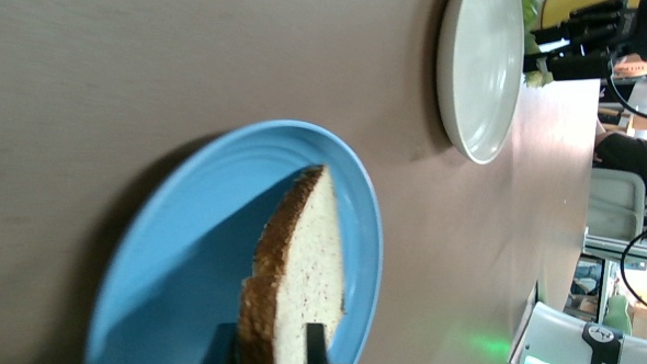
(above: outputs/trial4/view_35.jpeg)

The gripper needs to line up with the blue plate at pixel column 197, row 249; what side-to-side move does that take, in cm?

left by 3.8 cm

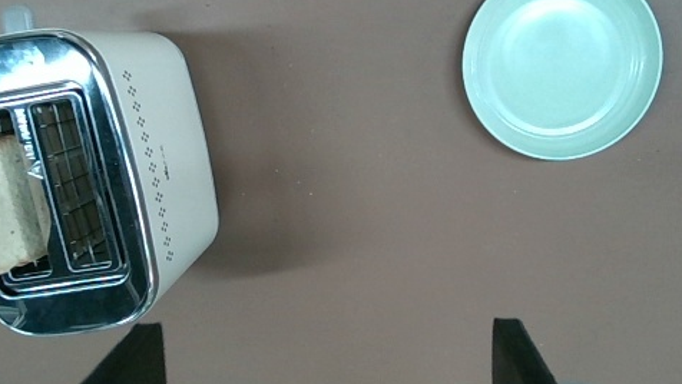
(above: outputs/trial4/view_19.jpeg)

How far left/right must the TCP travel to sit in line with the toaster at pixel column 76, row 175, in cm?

left by 22.5 cm

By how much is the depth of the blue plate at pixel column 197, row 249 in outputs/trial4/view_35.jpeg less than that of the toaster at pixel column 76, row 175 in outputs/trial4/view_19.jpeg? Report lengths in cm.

24.3 cm

